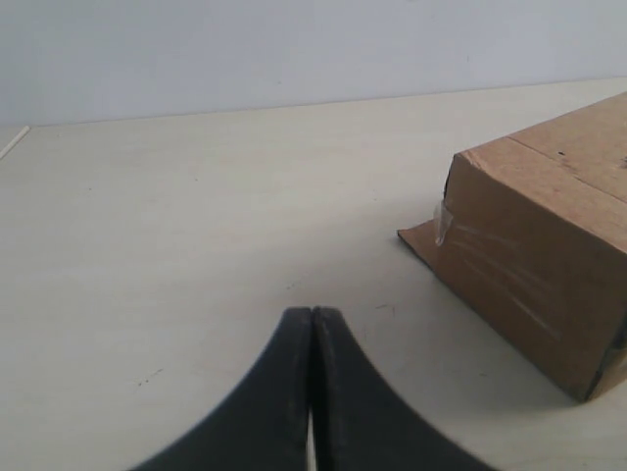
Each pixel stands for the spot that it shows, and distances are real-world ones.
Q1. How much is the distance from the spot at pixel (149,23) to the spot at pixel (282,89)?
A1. 18.3 cm

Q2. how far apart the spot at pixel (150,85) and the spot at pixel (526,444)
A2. 58.3 cm

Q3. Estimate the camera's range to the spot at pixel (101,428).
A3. 29.1 cm

